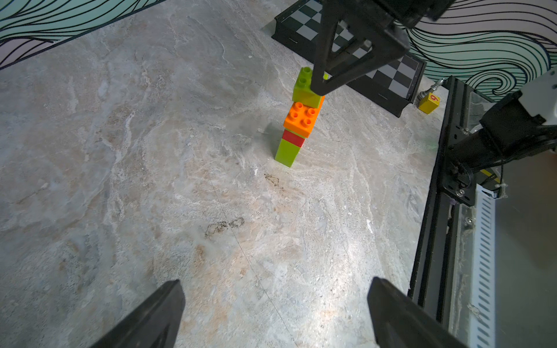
From the fingertips, the distance to the small lime green lego brick at (x=287, y=152) comes to 22.8 centimetres.
